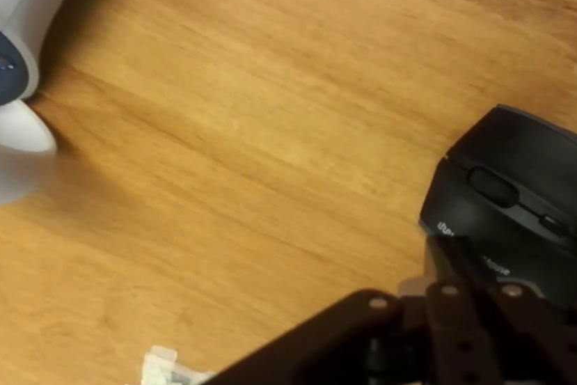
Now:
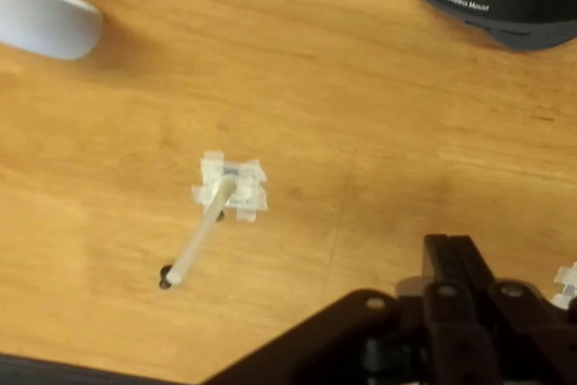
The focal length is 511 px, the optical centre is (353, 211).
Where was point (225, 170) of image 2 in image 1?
[173, 376]
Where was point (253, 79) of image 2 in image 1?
[240, 268]
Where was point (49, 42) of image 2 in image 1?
out of view
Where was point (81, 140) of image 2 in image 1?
[2, 291]
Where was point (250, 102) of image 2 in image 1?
[228, 296]
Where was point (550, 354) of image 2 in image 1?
on the gripper
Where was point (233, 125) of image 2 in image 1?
[199, 320]
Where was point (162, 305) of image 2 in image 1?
out of view
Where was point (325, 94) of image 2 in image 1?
hidden
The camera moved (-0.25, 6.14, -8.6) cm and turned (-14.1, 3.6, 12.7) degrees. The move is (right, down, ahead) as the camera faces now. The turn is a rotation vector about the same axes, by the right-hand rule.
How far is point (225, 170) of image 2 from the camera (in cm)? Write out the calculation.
Same point in image 1: (173, 376)
Lens distortion: small
Without the rotation = (173, 376) rotated by (14.1, -3.6, -12.7) degrees = (174, 285)
Shift in y = 285 - 170 = 115 px
Pixels from centre = 285 - 211 = 74 px
Depth = (focal length * move down - pixels from centre * move ahead) / shift = (511 * 6.14 - 74 * (-8.6)) / 115 = (3137.54 - (-636.4)) / 115 = 3773.94 / 115 = 32.8 cm
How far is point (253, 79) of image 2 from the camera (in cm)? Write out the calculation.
Same point in image 1: (240, 268)
Lens distortion: small
Without the rotation = (240, 268) rotated by (14.1, -3.6, -12.7) degrees = (208, 170)
Shift in y = 170 - 79 = 91 px
Pixels from centre = 170 - 211 = -41 px
Depth = (focal length * move down - pixels from centre * move ahead) / shift = (511 * 6.14 - (-41) * (-8.6)) / 91 = (3137.54 - 352.6) / 91 = 2784.94 / 91 = 30.6 cm
